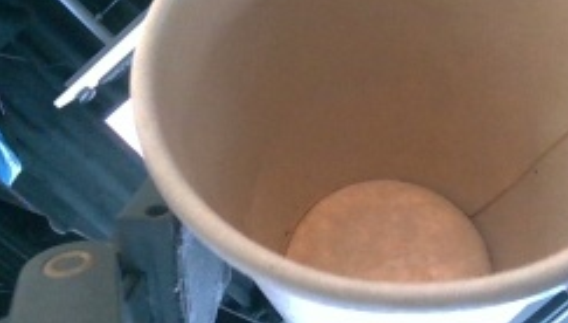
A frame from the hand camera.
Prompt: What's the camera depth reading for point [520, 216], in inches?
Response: 4.3 inches.

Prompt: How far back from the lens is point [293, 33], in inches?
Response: 4.1 inches.

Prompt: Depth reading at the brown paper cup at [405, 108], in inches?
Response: 5.3 inches.

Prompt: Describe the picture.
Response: A close view looks down into an empty paper cup with a tan inside and a white outside, with dark grey parts and a dark, cluttered background to its left.

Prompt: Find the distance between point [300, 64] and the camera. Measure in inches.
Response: 4.5 inches.

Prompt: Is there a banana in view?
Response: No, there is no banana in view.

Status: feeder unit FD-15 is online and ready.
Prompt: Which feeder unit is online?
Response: The feeder unit online is FD-15.

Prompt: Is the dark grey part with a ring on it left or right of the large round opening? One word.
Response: Left

